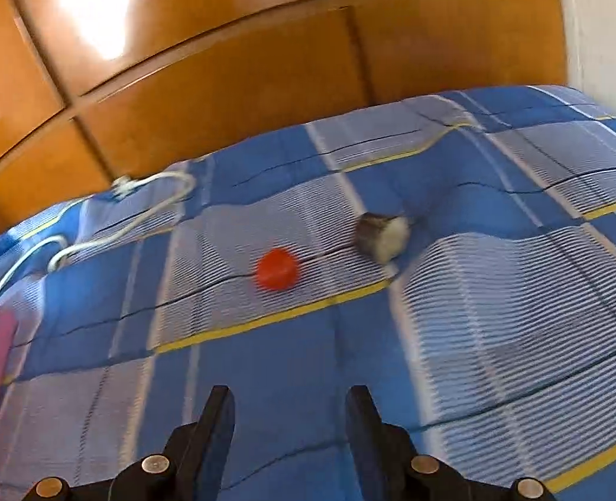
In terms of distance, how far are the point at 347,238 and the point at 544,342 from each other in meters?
0.16

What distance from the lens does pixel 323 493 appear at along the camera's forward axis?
5.19 inches

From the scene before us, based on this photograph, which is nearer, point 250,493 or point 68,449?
point 250,493

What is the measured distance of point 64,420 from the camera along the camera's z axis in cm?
20.0

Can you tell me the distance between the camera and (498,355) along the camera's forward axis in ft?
0.53

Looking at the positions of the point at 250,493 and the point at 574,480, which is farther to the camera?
the point at 250,493

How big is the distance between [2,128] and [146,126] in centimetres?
24.6

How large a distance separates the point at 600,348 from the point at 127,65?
0.55 metres

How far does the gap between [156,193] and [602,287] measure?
44.8 cm

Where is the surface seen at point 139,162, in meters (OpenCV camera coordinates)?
(-0.243, -0.134, 0.483)

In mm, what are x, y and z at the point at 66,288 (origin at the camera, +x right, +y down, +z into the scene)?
(-255, 33, 323)

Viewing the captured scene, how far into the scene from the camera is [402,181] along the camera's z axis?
0.31 meters

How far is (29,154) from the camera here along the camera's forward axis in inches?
16.80

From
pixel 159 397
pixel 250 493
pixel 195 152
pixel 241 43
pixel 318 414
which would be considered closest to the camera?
pixel 250 493

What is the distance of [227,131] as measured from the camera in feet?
1.58

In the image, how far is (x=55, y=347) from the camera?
0.876 feet

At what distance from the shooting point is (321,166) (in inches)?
14.36

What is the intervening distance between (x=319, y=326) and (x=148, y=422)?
0.398 ft

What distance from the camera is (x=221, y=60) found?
0.42m

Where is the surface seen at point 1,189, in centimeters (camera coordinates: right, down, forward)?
(-50.3, -12.3, 44.1)

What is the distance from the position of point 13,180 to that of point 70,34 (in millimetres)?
256

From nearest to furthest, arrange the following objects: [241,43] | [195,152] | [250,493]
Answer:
1. [250,493]
2. [241,43]
3. [195,152]
